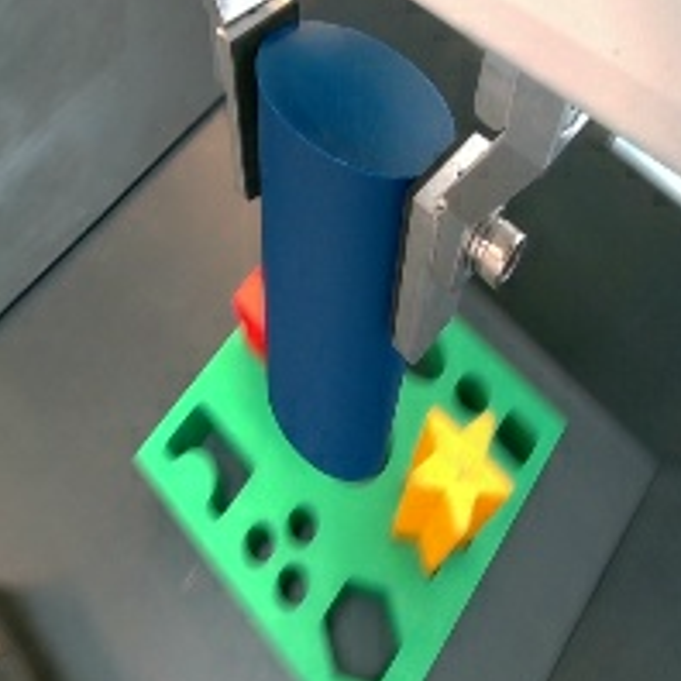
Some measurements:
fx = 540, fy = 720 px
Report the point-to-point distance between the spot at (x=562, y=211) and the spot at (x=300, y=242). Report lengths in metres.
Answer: about 0.340 metres
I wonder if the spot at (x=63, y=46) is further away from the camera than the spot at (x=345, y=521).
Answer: yes
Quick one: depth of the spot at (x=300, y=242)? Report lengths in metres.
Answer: about 0.134 metres
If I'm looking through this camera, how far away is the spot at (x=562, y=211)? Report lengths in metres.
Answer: about 0.417 metres
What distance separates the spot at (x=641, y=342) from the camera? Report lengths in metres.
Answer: about 0.416 metres
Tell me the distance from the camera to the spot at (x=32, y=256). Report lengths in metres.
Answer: about 0.490 metres
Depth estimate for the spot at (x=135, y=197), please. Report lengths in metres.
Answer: about 0.534 metres
